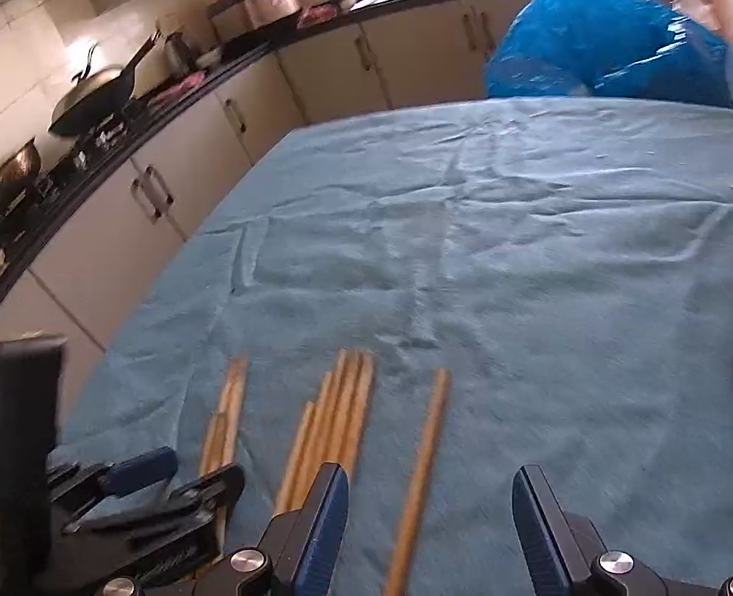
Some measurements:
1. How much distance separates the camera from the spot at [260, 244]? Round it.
41 centimeters
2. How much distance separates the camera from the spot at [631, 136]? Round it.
35 centimeters
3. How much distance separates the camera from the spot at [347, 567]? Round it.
18 centimeters
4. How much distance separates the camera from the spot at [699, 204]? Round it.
26 centimeters
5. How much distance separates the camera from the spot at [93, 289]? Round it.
93 centimeters
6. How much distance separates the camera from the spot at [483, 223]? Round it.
32 centimeters
